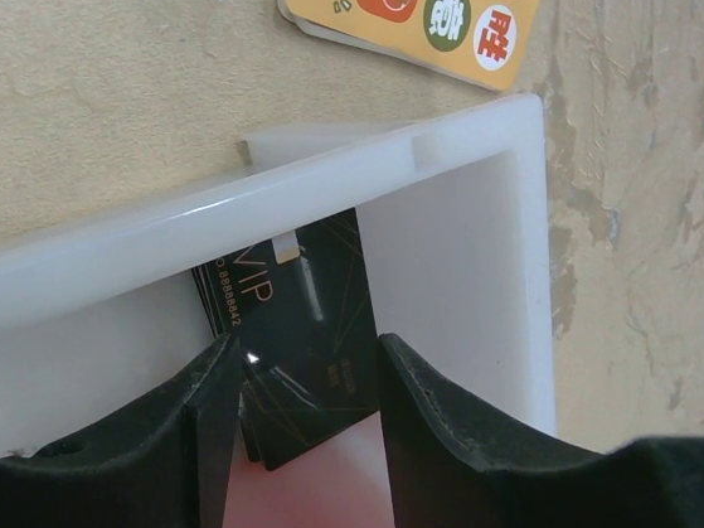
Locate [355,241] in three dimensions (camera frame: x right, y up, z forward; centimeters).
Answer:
(0.1, 0.7, 18.4)

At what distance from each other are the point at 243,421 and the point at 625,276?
23.4 cm

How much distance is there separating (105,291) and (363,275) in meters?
0.116

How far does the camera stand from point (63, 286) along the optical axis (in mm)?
76

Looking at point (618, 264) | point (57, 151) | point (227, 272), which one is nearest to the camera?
point (57, 151)

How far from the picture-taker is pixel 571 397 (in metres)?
0.305

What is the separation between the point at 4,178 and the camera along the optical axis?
0.134m

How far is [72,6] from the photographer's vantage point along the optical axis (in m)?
0.136

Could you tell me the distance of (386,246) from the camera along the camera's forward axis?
6.73 inches

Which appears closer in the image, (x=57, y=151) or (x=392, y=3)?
(x=57, y=151)

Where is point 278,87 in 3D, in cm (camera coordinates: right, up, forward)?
(-2.3, 5.5, 17.3)

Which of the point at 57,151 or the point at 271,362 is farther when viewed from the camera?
the point at 271,362

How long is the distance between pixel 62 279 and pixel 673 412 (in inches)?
16.30

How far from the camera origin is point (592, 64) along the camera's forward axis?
10.18 inches

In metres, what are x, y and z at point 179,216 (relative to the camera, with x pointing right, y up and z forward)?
(-0.027, 0.007, 0.084)

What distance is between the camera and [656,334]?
347 mm

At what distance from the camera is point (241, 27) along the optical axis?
16.2cm

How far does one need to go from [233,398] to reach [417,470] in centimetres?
5.3

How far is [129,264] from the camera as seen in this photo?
0.081 meters

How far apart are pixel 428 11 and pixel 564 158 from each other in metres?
0.109

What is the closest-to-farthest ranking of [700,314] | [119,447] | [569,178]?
[119,447]
[569,178]
[700,314]

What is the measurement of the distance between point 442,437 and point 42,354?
0.393 feet
